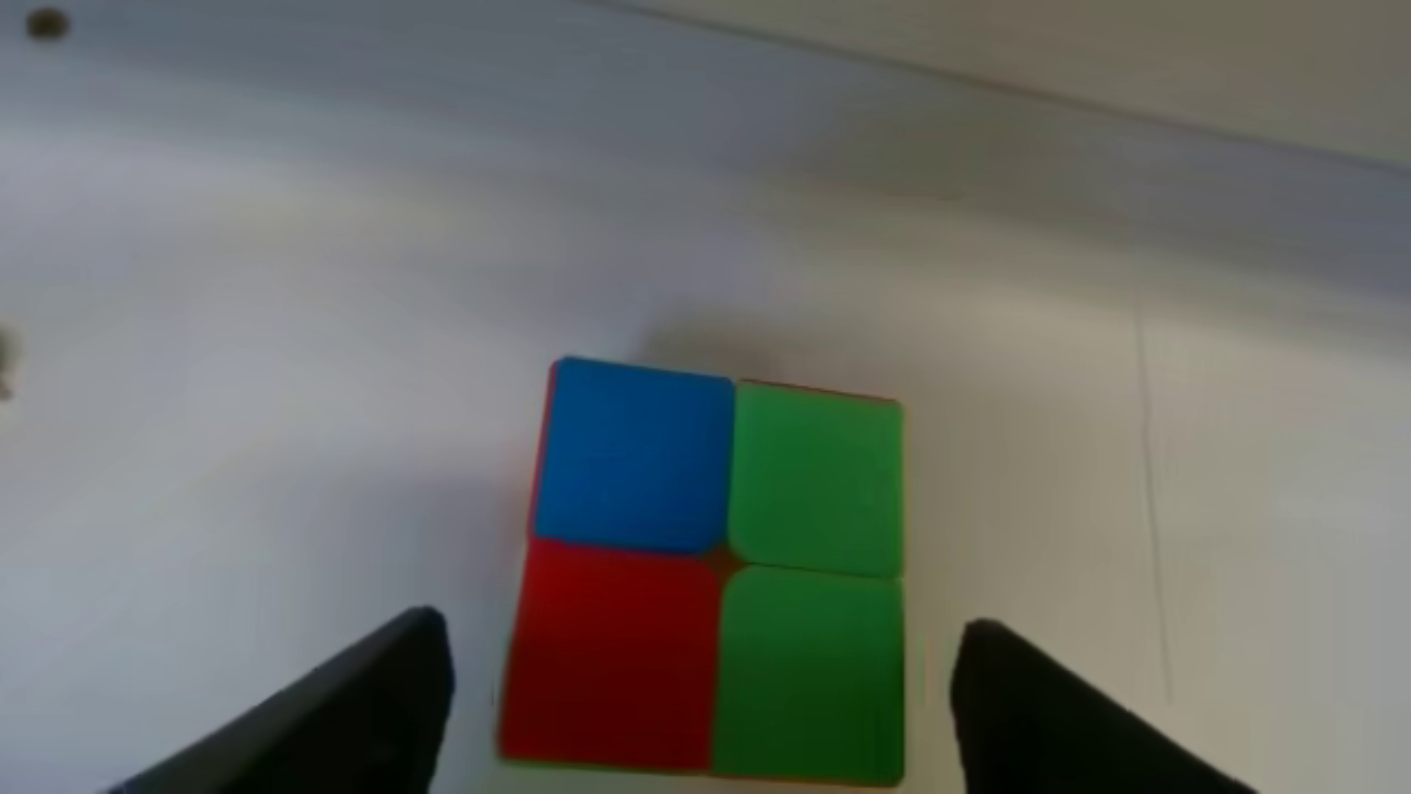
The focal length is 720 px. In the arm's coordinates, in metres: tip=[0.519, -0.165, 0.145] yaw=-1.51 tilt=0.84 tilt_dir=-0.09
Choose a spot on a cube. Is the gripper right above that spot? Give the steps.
Cube: pixel (717, 576)
Going straight down, the gripper lands at: (704, 625)
Gap right in the image ≈ 0.000 m
Gap up in the image ≈ 0.006 m
Image right, in the arm's axes = (cos(yaw), sin(yaw)) = (cos(-1.51), sin(-1.51)) = (0.061, -0.998)
Image up, in the arm's axes = (-sin(yaw), cos(yaw)) = (0.998, 0.061)
Move = gap right × image right + gap up × image up = 0.000 × (0.061, -0.998) + 0.006 × (0.998, 0.061) = (0.006, 0.000) m
Target = tip + move = (0.519, -0.165) + (0.006, 0.000) = (0.525, -0.165) m
Distance to move = √(0.006² + 0.000²) = 0.006 m
Lined up (within 0.02 m)? 0.006 < 0.02, so yes
